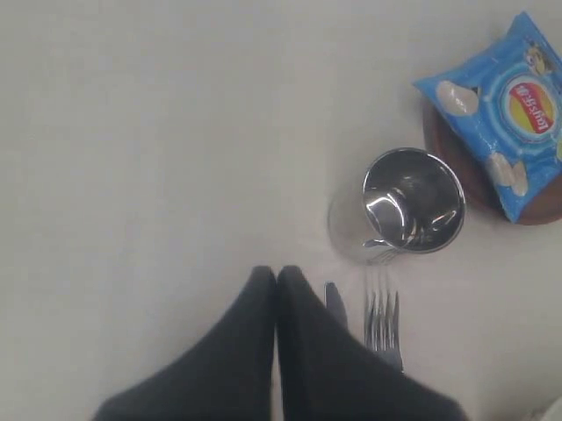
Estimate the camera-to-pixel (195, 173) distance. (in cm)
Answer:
33.3
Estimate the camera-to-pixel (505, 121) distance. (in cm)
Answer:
34.7
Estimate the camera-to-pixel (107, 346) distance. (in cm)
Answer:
28.8
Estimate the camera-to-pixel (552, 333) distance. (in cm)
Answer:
34.6
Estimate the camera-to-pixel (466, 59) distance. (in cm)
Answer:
41.1
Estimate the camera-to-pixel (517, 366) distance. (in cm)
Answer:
33.3
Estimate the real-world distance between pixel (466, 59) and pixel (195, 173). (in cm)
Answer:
27.7
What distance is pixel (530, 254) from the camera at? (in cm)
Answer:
36.3
